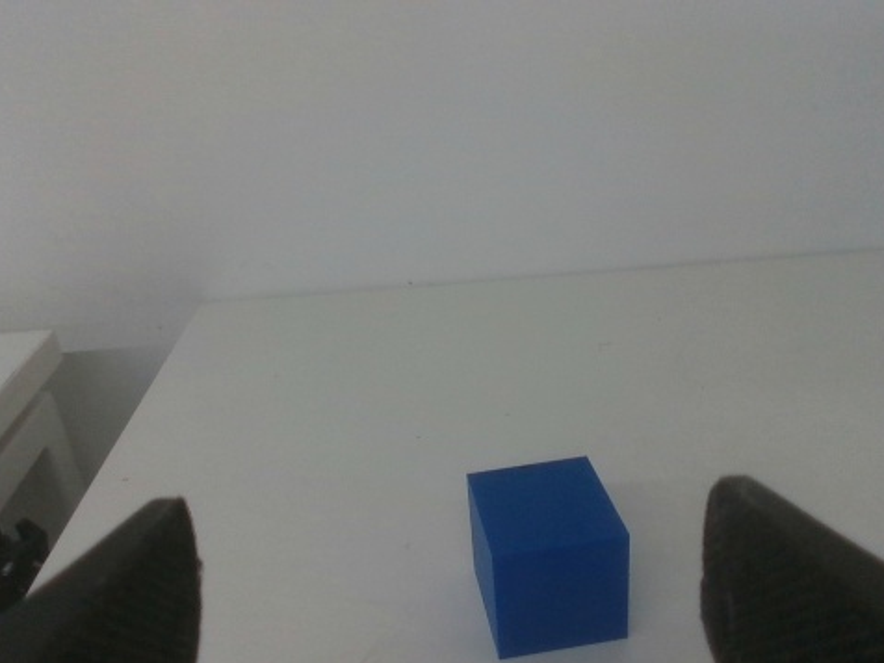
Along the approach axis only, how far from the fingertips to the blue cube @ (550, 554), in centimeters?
About 14.2 cm along the axis.
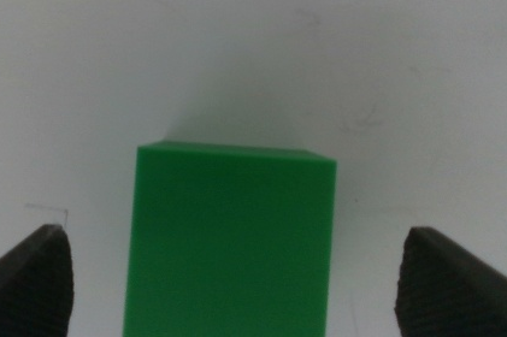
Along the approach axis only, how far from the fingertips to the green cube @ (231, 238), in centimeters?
About 1.4 cm along the axis.
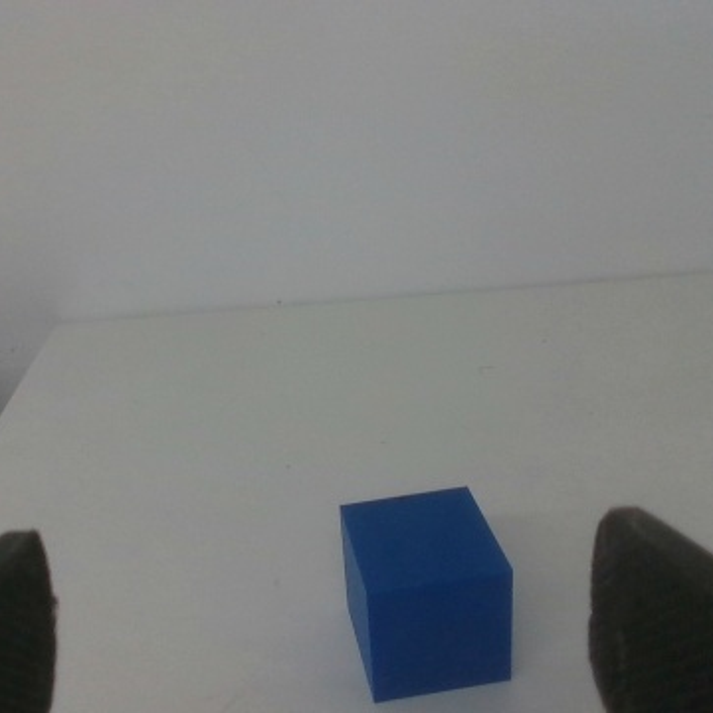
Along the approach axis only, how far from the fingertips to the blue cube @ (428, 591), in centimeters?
About 14.2 cm along the axis.
